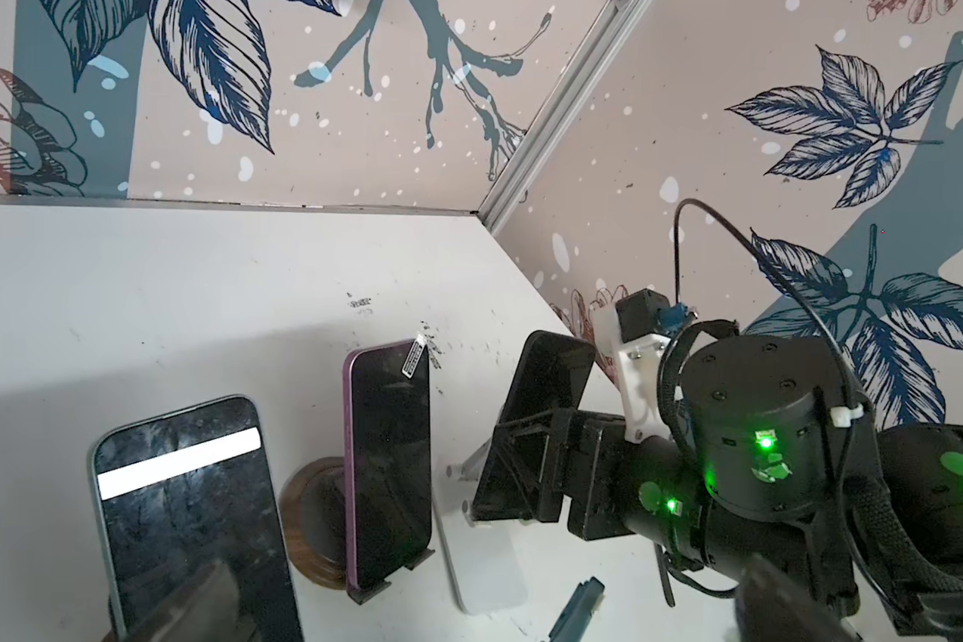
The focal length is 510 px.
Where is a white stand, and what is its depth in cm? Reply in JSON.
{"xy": [486, 575], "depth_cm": 41.9}
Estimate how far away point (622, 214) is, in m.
0.791
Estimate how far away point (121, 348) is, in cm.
38.2
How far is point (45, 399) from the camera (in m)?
0.331
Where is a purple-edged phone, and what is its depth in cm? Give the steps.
Pixel: (387, 462)
Opposite edges: (387, 345), (389, 576)
Span in the image = sqrt((389 - 387)^2 + (576 - 345)^2) = 231 px
Physical span: about 14.5 cm
Depth = focal length * physical span / span in the image = 510 * 14.5 / 231 = 32.0 cm
